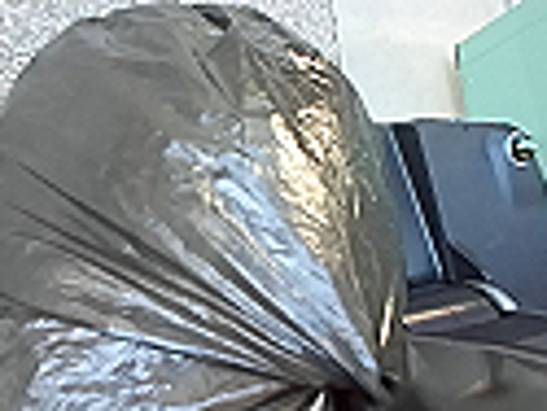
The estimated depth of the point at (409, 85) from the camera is 0.95 metres.
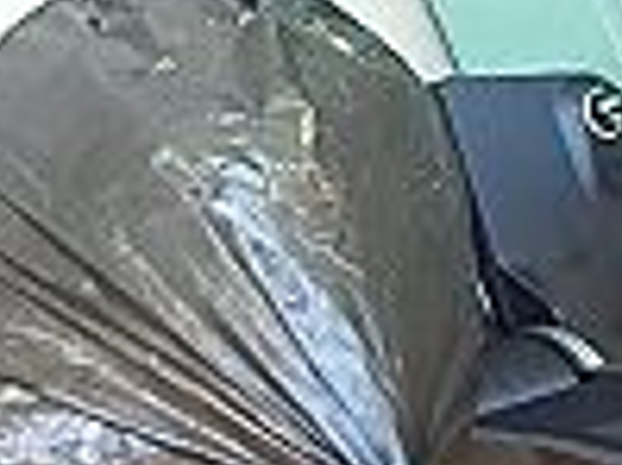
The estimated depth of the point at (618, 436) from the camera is 0.30 metres.
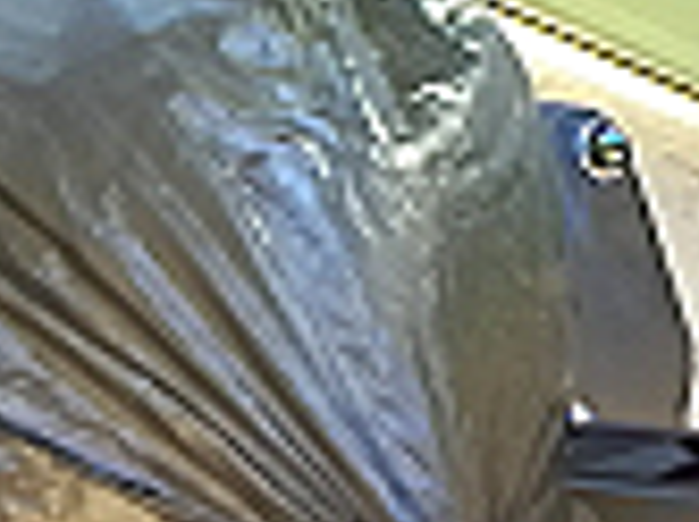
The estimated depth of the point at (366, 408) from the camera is 0.13 metres.
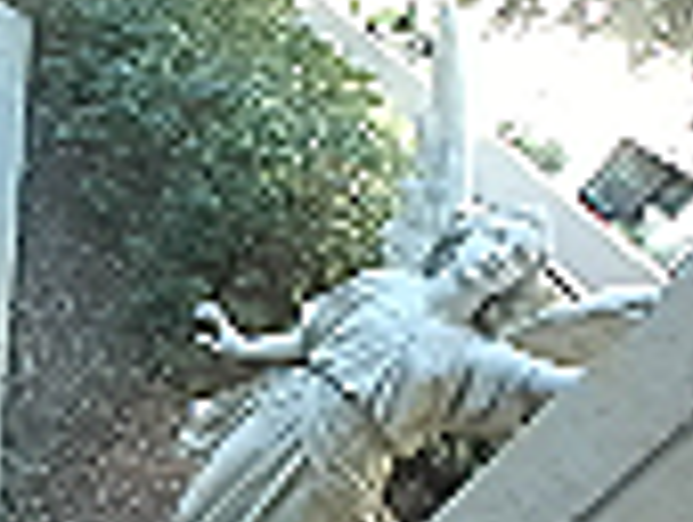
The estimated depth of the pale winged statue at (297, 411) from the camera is 1.18 metres.
